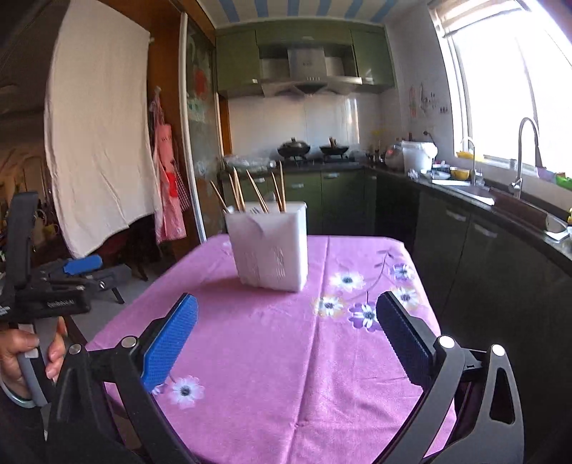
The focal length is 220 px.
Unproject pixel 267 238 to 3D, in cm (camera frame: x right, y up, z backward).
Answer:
(-2.9, -0.5, -37.8)

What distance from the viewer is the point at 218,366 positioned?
10.18 inches

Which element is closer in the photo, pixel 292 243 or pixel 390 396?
pixel 390 396

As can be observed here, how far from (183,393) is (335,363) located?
0.21 m

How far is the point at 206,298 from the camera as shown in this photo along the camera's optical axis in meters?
0.41

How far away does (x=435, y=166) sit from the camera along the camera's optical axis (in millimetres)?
1157

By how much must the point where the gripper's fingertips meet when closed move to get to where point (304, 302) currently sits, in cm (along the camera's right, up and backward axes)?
(3.4, -8.4, -25.2)

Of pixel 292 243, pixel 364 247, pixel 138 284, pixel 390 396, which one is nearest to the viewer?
pixel 390 396

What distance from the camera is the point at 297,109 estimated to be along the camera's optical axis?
6.944ft

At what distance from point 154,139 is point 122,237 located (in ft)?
3.20

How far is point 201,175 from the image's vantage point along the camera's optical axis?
58.78 inches

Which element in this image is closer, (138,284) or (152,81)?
(152,81)

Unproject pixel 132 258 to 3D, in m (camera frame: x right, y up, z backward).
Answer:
(-1.487, -0.223, -1.771)

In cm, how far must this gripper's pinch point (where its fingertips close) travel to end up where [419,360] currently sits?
8.5

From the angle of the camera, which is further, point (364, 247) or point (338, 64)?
point (338, 64)

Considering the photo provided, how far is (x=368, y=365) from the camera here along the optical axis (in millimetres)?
239

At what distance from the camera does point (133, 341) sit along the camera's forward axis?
67mm

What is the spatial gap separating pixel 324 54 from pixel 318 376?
269.2 centimetres

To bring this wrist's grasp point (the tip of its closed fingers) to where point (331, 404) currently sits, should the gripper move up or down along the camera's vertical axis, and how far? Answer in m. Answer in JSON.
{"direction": "down", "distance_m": 0.160}

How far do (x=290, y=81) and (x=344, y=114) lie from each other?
80.1cm

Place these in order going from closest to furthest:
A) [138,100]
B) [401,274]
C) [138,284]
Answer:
[401,274]
[138,100]
[138,284]

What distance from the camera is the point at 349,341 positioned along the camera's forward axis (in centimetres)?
28.5

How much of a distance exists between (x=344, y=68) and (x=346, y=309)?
255.7cm

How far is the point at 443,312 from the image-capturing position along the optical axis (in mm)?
813

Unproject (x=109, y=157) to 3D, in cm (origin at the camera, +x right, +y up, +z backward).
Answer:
(-94.5, 42.1, -85.2)

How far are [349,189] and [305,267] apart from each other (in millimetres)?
1651

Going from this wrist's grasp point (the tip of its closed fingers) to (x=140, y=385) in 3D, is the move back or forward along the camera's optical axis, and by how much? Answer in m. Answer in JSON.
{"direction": "back", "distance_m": 0.083}
